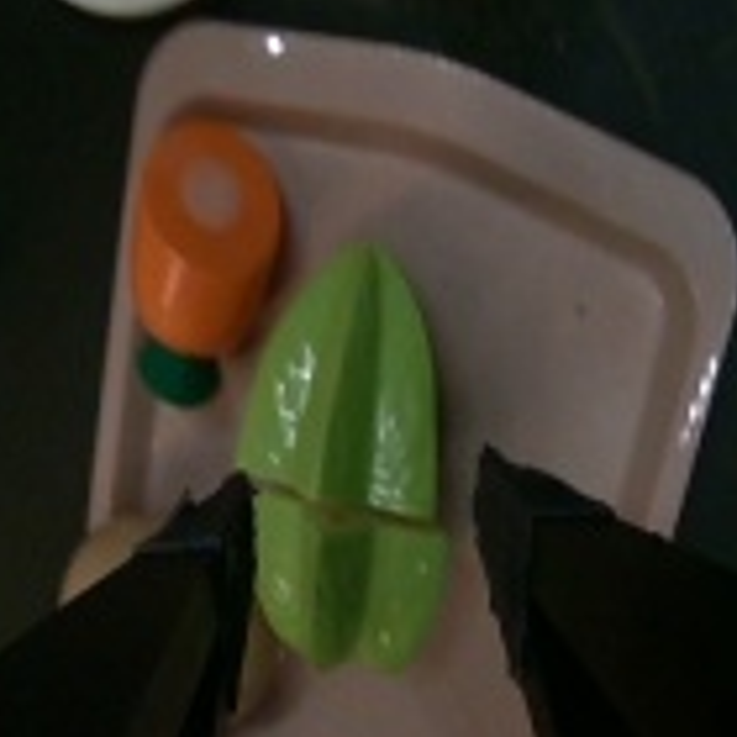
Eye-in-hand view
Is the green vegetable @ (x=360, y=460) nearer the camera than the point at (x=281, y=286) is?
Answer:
Yes.
